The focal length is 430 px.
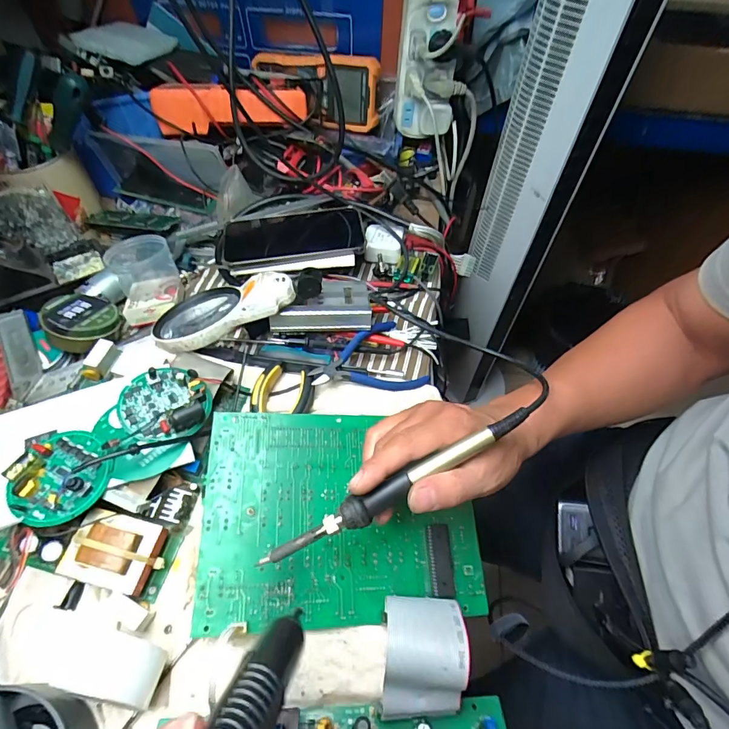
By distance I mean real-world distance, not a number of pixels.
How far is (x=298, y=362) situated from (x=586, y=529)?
306 millimetres

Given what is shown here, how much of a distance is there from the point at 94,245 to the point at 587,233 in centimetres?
125.1

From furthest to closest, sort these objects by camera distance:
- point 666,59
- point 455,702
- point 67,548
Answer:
point 666,59, point 67,548, point 455,702

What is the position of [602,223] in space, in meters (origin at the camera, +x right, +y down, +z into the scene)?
(0.686, -0.405, 1.235)

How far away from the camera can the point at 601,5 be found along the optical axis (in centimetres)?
49.4

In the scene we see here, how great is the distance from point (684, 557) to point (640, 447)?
124 mm

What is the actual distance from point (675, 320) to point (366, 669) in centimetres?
37.3

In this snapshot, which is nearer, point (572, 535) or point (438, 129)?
point (572, 535)

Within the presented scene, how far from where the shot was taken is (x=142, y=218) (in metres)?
0.529

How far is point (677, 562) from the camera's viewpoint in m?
0.312

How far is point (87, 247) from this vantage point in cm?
53.7

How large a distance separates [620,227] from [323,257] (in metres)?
1.130

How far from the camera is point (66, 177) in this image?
493 mm

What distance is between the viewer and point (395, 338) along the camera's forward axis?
476 mm

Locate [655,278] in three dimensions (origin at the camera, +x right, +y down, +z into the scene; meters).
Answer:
(0.877, -0.260, 1.293)

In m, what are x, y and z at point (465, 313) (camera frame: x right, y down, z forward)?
(0.206, -0.103, 0.872)

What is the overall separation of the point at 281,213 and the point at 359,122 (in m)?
0.212

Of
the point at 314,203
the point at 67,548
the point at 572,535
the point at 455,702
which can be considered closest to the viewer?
the point at 455,702

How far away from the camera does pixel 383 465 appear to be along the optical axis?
0.284 metres

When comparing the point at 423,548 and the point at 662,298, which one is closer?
the point at 423,548

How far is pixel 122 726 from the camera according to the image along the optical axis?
0.924 feet

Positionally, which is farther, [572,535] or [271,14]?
[271,14]

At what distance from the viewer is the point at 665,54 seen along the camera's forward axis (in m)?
0.593
